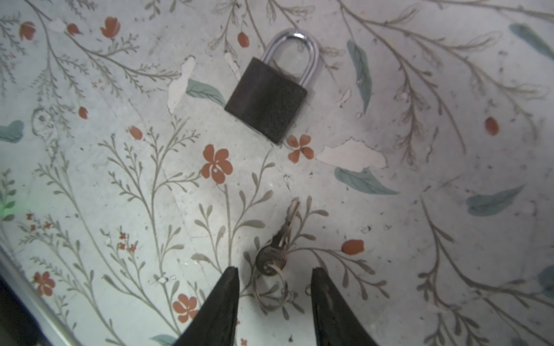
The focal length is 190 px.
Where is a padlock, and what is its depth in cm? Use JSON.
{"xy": [266, 99], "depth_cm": 9.1}
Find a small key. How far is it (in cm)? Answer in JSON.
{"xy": [272, 254], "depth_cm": 10.3}
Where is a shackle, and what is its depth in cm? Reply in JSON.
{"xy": [295, 34], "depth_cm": 10.1}
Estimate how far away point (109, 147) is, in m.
0.11
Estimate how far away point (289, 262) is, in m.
0.10
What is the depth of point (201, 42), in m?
0.11
